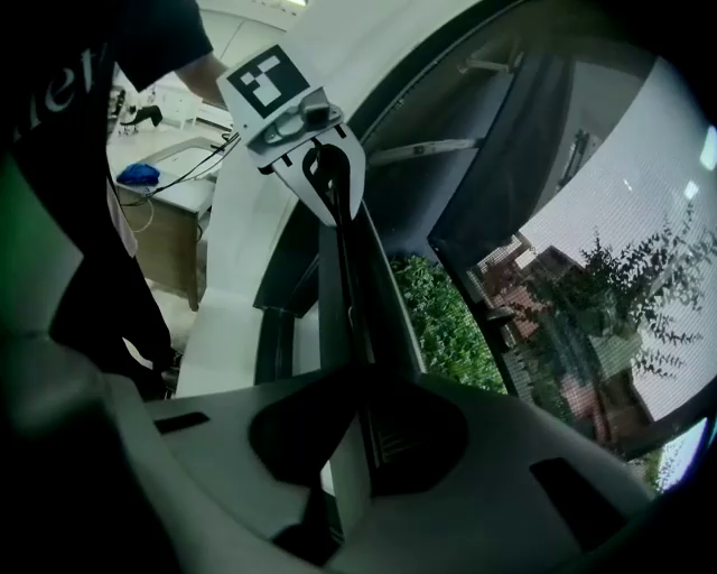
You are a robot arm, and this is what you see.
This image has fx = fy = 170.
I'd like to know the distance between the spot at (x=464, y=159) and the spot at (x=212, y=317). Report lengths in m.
1.075 m.
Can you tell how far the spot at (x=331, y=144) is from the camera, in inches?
5.8 in.
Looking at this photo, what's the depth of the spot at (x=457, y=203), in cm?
41.0 cm.
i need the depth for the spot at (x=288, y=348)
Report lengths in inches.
28.6 in.
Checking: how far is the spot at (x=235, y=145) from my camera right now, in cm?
27.6 cm.
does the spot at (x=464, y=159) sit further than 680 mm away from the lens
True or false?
False.
